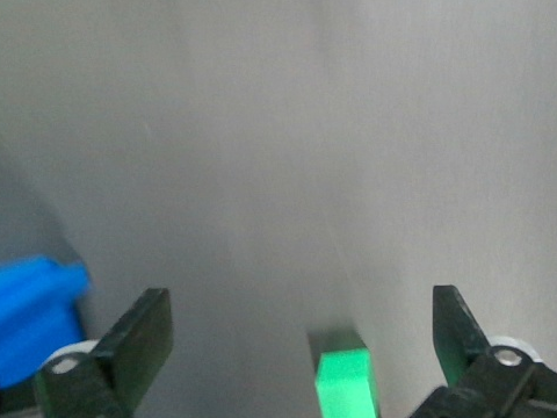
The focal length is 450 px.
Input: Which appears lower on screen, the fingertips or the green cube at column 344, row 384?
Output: The green cube at column 344, row 384.
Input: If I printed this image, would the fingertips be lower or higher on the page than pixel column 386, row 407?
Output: Higher.
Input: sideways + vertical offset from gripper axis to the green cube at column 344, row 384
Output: Right 18 mm, down 102 mm.
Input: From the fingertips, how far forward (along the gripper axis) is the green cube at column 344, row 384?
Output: 117 mm.
